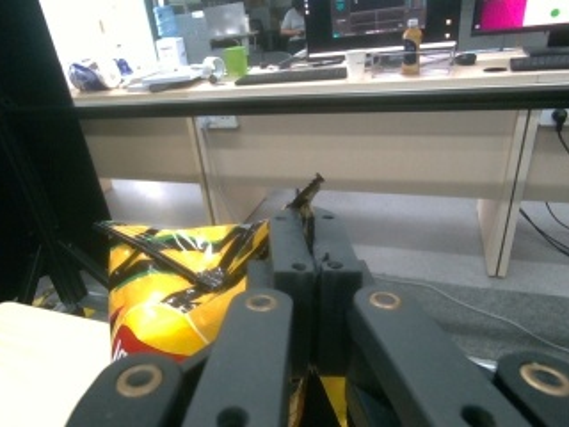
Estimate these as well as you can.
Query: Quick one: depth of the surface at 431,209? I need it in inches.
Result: about 78.3 in
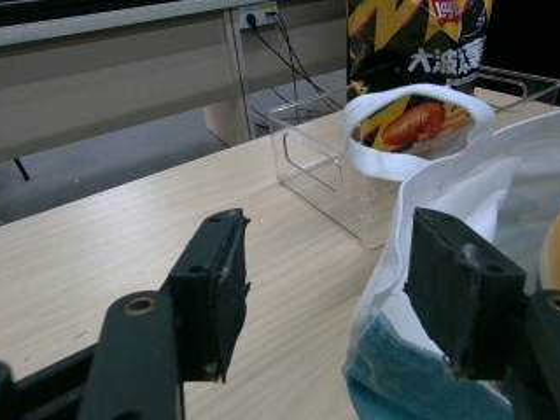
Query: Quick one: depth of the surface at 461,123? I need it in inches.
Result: about 14.1 in
